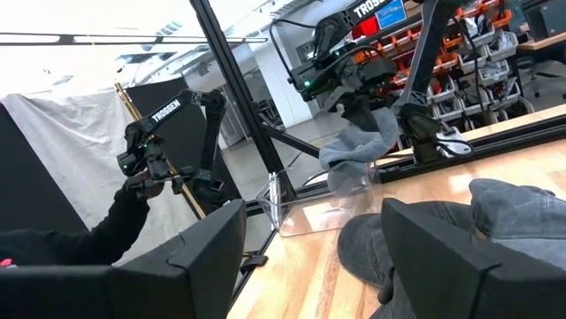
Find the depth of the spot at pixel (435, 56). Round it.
About 58 cm.
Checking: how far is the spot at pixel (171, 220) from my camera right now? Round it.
About 263 cm.
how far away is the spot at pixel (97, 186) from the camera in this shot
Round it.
About 211 cm.
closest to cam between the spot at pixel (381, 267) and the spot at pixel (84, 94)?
The spot at pixel (381, 267).
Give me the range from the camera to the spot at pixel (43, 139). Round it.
About 189 cm.
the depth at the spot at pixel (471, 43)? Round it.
About 186 cm.
